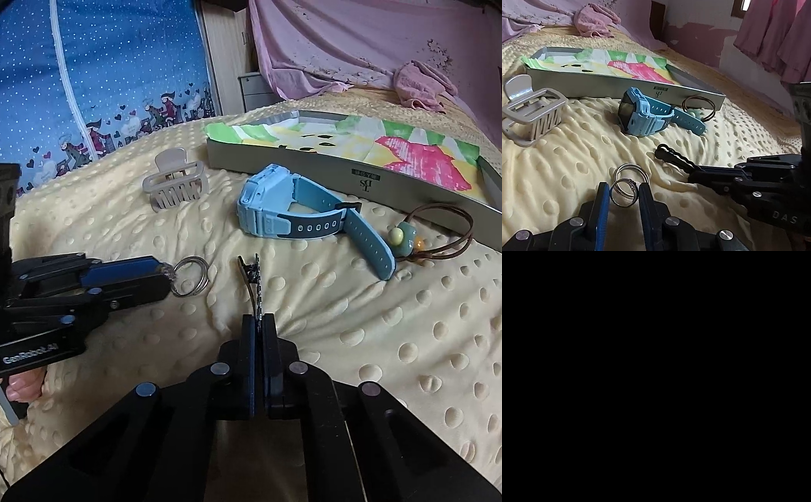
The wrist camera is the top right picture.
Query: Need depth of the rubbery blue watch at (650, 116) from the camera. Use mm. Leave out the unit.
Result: 170
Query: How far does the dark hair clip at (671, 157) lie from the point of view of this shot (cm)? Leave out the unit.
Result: 16.2
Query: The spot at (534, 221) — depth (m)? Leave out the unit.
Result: 0.070
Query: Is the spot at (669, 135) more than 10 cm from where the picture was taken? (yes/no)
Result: yes
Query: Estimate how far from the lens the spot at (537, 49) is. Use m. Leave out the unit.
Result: 0.353
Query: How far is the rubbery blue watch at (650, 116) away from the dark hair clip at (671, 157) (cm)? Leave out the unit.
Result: 4.3
